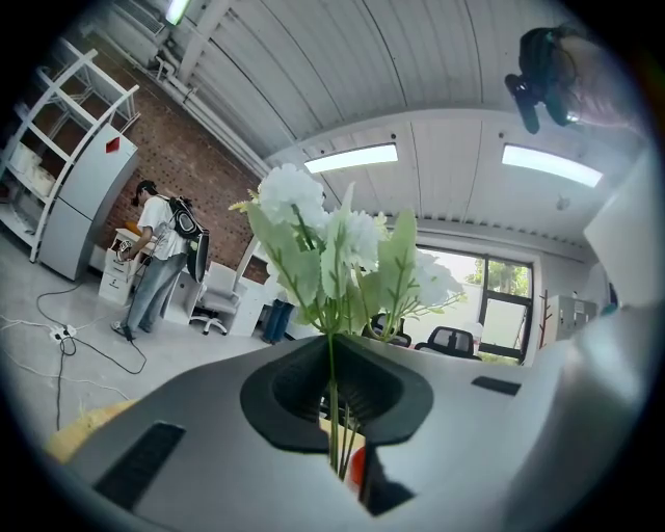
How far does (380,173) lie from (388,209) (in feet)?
2.685

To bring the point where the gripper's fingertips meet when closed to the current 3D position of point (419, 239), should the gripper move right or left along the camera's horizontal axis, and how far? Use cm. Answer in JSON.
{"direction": "right", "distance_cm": 160.2}

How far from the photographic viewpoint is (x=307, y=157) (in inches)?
85.35

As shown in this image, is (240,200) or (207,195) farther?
(240,200)

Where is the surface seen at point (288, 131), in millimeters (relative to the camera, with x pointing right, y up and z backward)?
(-600, 1821, -1782)

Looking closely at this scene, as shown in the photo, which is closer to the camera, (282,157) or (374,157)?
(374,157)

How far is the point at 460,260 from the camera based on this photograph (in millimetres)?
2367

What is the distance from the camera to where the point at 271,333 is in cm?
231.5

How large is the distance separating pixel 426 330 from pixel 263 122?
4.038 metres

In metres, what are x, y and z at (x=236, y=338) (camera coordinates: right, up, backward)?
(-1.334, -1.087, -1.878)

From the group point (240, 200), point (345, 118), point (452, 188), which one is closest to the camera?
point (345, 118)

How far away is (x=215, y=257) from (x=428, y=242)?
365.3 cm

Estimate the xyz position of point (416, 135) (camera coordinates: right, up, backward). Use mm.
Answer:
(909, 1347, -1285)

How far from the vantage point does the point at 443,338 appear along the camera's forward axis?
0.941 metres

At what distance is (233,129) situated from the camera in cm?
188.5

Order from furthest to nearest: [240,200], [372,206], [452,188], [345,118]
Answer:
[372,206], [240,200], [452,188], [345,118]

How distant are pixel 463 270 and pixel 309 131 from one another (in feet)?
10.787

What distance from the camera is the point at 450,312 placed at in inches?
83.23

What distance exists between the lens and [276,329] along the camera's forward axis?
7.801 feet

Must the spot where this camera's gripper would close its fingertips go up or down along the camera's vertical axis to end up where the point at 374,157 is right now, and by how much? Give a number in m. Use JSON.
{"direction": "up", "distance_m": 1.151}

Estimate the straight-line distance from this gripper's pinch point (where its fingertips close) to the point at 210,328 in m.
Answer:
2.452

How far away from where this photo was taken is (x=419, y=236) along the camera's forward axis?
2541 millimetres

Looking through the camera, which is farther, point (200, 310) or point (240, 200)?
point (240, 200)

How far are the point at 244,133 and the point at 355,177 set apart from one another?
1.991 meters

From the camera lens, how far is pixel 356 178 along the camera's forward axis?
226.3 cm

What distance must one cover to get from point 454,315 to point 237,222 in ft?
12.668

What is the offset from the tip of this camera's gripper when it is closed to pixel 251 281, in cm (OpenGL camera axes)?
(-145.1, -31.0, -255.4)
